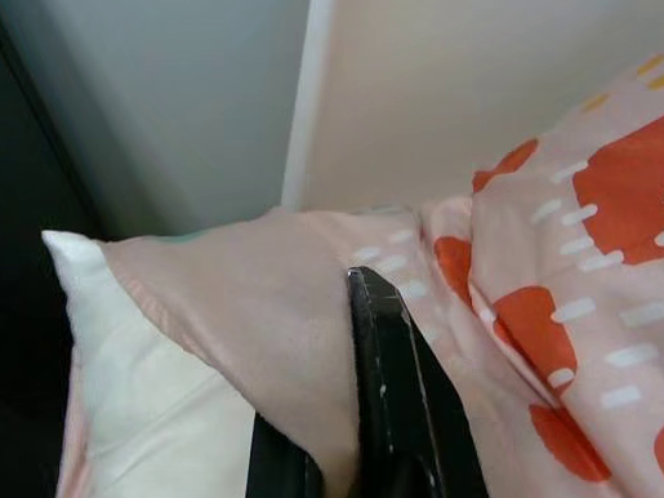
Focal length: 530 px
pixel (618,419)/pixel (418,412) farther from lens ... pixel (618,419)
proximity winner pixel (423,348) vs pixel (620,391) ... pixel (423,348)
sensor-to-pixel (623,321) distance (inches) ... 8.1
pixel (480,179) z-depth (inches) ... 11.6
